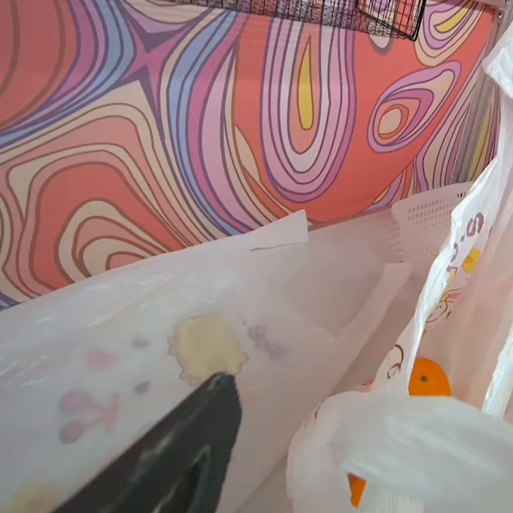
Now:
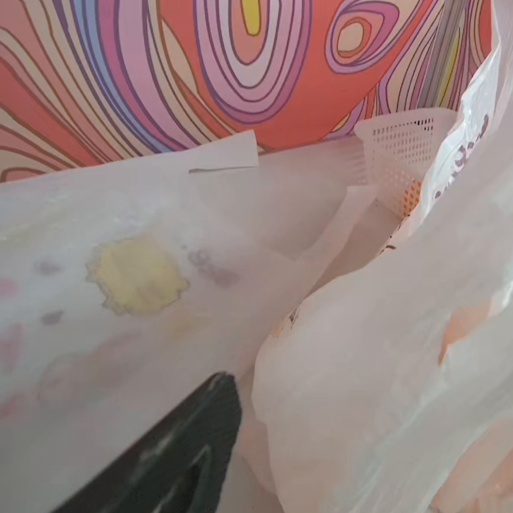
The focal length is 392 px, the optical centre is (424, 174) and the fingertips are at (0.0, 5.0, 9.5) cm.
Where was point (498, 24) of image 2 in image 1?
[507, 139]
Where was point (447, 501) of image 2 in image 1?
out of view
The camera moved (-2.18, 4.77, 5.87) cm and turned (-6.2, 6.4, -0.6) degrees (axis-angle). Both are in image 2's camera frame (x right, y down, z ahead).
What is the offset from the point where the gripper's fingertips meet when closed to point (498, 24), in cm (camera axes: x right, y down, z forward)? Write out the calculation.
In image 1: (507, 139)
Lens distortion: small, but non-square pixels can throw off triangulation
Estimated depth ≈ 29.1 cm
Right of the camera ≈ 5.5 cm
Down from the camera ≈ -10.5 cm
Offset = (right, down, depth) - fingertips = (5.5, -10.5, 29.1) - (0.0, 5.0, 9.5) = (5.5, -15.5, 19.6) cm
Between the fingers? no
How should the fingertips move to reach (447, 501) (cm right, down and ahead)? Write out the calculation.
In image 1: out of view, so can't triangulate
Estimated depth ≈ 27.7 cm
Right of the camera ≈ 1.6 cm
Down from the camera ≈ 21.7 cm
Offset = (right, down, depth) - fingertips = (1.6, 21.7, 27.7) - (0.0, 5.0, 9.5) = (1.6, 16.7, 18.2) cm
Between the fingers? no
